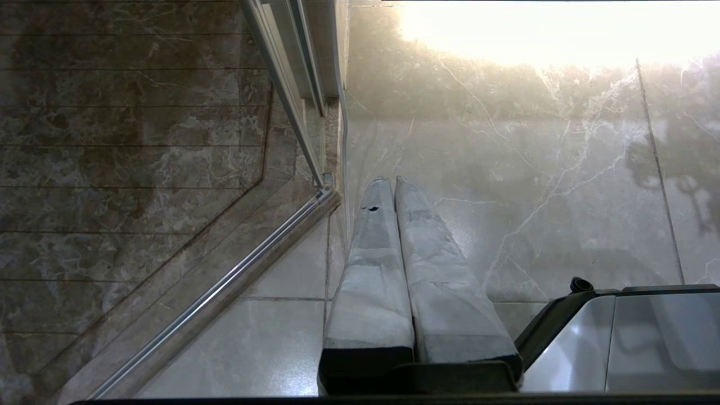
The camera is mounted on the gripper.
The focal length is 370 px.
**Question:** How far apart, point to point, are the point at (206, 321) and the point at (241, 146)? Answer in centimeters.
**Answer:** 26.4 cm

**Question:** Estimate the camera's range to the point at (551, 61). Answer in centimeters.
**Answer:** 61.1 cm

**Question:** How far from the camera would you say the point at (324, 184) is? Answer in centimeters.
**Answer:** 53.3 cm

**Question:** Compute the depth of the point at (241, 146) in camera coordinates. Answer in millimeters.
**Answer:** 574 mm

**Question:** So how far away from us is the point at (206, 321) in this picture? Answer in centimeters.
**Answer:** 51.1 cm

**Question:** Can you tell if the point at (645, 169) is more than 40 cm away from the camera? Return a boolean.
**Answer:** True

